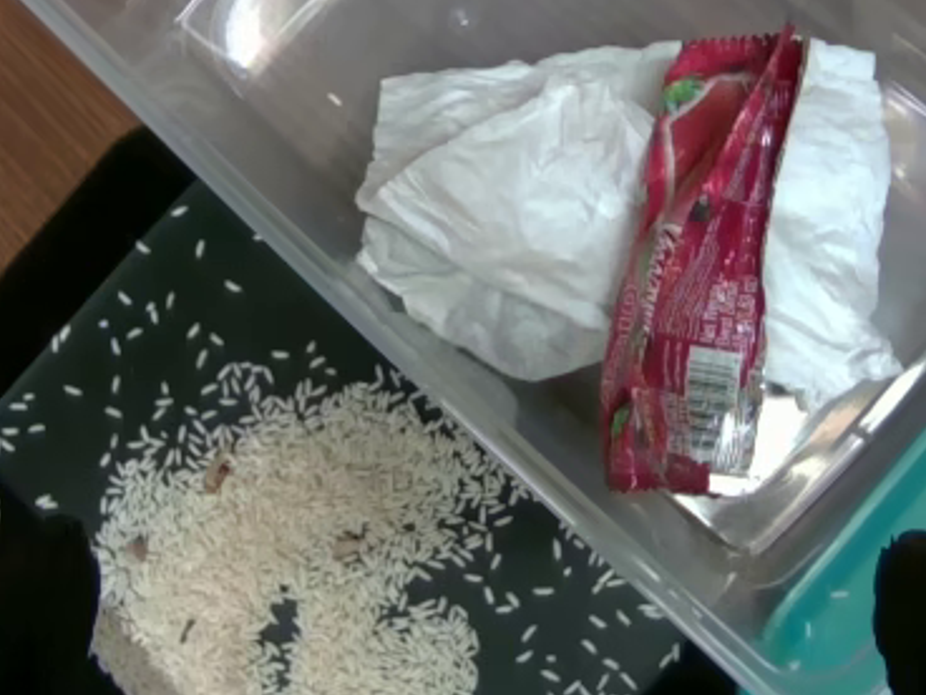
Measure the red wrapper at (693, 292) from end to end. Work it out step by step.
Real span ≈ 12.6 cm
Edge pixels: (669, 486), (725, 39)
Apparent span = √((725 - 669)² + (486 - 39)²) = 450 px
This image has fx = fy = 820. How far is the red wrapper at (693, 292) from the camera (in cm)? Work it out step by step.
Depth = focal length × real span / apparent span = 820 × 12.6 / 450 = 23.0 cm
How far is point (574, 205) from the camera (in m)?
0.240
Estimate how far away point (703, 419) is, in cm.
24.0
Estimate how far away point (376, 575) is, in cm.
29.3
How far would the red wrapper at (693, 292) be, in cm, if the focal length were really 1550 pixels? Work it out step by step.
Depth = focal length × real span / apparent span = 1550 × 12.6 / 450 = 43.4 cm
